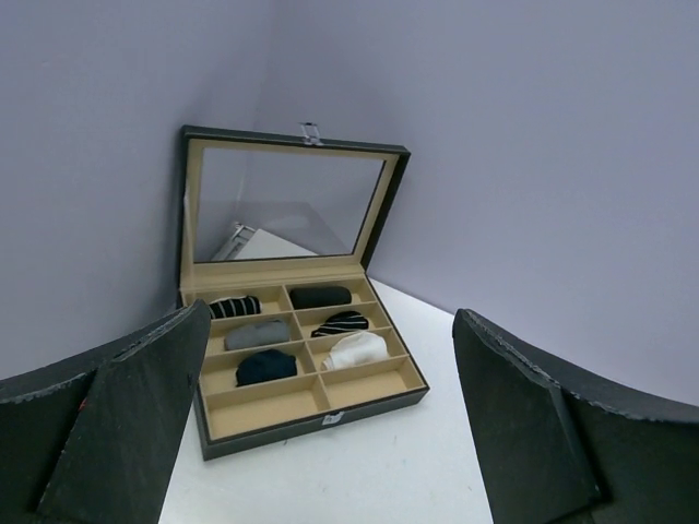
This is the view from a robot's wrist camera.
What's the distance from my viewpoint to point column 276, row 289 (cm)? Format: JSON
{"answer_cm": 72.1}

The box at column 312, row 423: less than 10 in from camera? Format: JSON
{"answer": false}

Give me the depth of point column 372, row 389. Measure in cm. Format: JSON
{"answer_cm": 68.3}

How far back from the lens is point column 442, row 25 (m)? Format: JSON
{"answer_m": 0.587}

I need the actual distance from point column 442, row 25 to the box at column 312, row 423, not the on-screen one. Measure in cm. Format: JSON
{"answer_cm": 57.5}

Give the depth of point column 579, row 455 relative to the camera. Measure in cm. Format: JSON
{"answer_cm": 6.9}

